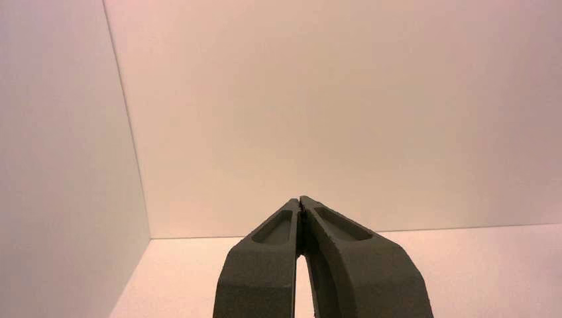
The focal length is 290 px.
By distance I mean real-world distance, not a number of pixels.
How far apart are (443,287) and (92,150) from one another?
0.67 meters

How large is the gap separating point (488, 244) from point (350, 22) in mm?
559

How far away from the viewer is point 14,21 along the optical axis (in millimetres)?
349

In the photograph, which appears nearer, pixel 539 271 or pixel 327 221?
pixel 327 221

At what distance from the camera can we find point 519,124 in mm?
594

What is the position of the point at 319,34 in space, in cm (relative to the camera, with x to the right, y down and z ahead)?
(7.3, -23.4, 53.4)

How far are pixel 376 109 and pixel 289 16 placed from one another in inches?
9.81

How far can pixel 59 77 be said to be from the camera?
415 mm

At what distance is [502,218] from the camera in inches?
26.61

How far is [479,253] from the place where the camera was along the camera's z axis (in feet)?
1.98

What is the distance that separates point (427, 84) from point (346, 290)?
594 mm

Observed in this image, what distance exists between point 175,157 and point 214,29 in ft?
0.92

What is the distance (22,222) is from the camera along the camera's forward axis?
1.166 feet

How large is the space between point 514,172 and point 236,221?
0.64 metres

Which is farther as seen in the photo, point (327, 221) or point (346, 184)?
point (346, 184)

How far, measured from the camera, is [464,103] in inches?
22.78

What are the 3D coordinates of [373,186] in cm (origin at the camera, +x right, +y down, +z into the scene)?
(21.1, 6.0, 65.1)

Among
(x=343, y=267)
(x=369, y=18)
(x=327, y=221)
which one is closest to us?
(x=343, y=267)

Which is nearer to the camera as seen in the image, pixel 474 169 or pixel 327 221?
pixel 327 221

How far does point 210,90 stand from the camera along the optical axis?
22.67 inches

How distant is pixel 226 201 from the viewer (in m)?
0.67

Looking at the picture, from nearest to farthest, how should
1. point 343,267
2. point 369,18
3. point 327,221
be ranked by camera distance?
point 343,267, point 327,221, point 369,18

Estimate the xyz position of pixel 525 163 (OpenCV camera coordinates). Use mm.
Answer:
(542, 7, 626)
